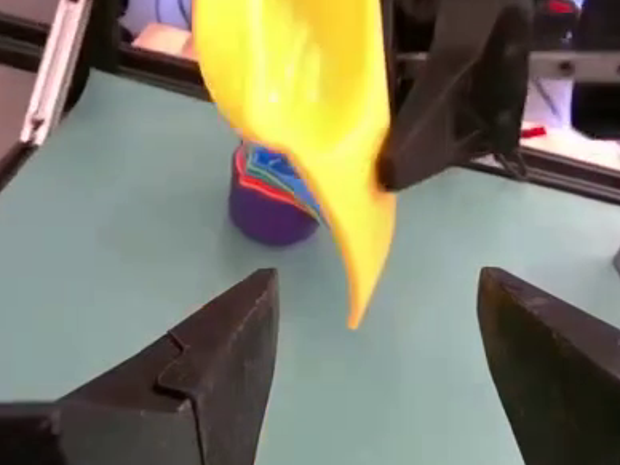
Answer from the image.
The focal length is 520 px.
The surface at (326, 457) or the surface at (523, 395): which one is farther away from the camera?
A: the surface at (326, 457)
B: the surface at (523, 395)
A
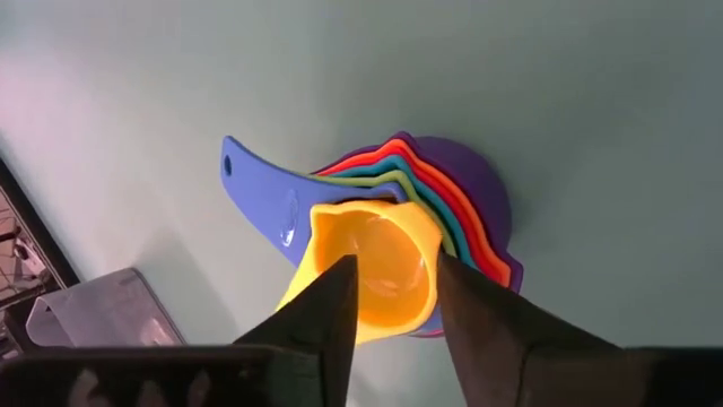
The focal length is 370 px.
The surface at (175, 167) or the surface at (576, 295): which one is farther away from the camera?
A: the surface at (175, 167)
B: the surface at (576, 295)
A
